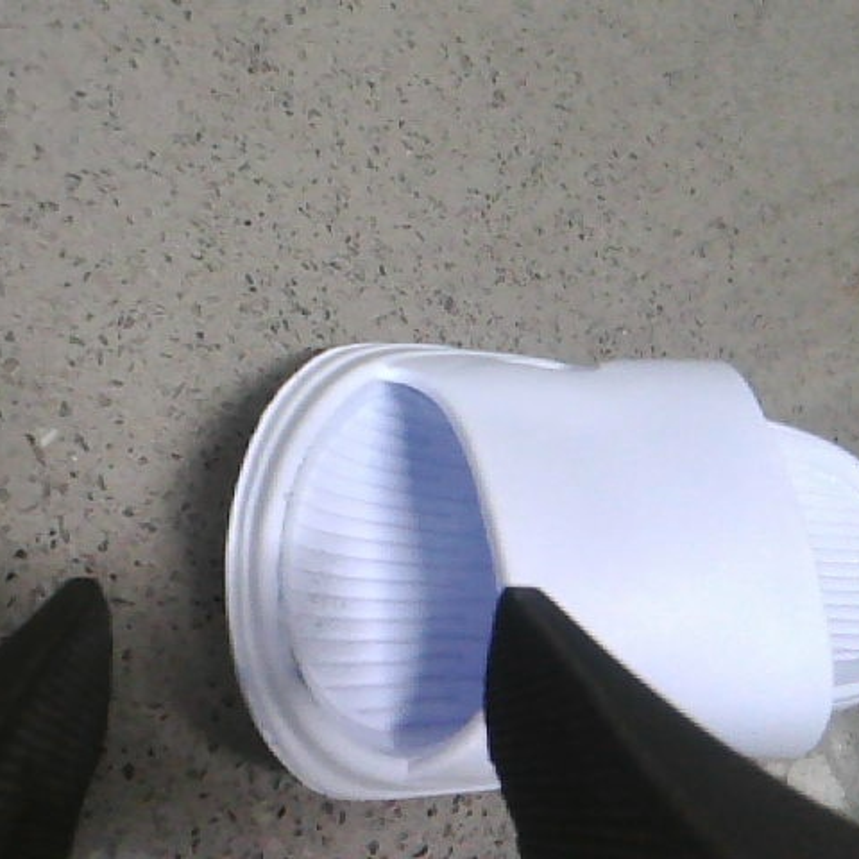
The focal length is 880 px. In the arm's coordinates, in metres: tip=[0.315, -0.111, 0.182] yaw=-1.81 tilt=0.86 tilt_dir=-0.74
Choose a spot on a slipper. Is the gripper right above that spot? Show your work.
Slipper: at (421, 478)
Spot straight below the gripper: (126, 669)
Gap right in the picture: about 0.053 m
Gap up in the picture: about 0.041 m
Picture right, in the arm's axes = (cos(yaw), sin(yaw)) = (cos(-1.81), sin(-1.81)) = (-0.237, -0.972)
Picture up, in the arm's axes = (-sin(yaw), cos(yaw)) = (0.972, -0.237)
Move = gap right * picture right + gap up * picture up = 0.053 * (-0.237, -0.972) + 0.041 * (0.972, -0.237) = (0.027, -0.061) m
Goal = tip + move = (0.315, -0.111) + (0.027, -0.061) = (0.342, -0.172) m
Distance to move = sqrt(0.027^2 + (-0.061)^2) = 0.067 m
Lined up (within 0.02 m)? 0.067 >= 0.02, so no
